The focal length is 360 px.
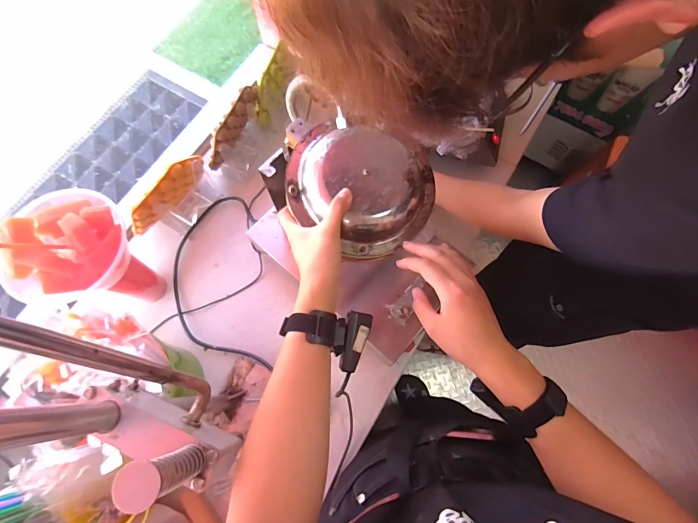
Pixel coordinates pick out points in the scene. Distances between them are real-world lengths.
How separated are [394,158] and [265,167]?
174mm

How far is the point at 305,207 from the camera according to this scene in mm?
454

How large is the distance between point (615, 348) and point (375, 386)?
125.3cm

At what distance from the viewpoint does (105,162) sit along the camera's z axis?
1951 mm

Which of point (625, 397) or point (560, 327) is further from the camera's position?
point (625, 397)

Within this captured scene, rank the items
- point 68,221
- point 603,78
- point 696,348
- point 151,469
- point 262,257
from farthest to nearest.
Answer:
point 696,348
point 603,78
point 262,257
point 68,221
point 151,469

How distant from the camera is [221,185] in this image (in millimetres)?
767

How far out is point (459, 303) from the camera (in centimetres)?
36.5

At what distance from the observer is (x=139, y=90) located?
208.0 centimetres

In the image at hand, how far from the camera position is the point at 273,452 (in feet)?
1.037

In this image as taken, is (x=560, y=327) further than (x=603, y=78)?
No

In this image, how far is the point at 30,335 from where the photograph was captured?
20.6 cm

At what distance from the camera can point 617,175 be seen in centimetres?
29.5

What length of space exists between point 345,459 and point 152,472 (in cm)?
42.9

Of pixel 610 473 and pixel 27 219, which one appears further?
pixel 27 219

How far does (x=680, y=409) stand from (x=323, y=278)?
1613 mm

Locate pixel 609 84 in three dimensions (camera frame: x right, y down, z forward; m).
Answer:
(0.854, -0.577, 1.183)

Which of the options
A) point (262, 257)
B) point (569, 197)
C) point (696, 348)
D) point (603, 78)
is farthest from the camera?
point (696, 348)

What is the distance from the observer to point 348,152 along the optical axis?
446mm

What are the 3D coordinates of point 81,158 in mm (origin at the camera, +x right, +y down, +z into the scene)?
(-1437, -554, 1973)

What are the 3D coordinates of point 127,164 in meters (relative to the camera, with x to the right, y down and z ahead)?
(-1.201, -0.527, 1.988)

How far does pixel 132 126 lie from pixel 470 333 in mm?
2265

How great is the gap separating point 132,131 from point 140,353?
2028 mm
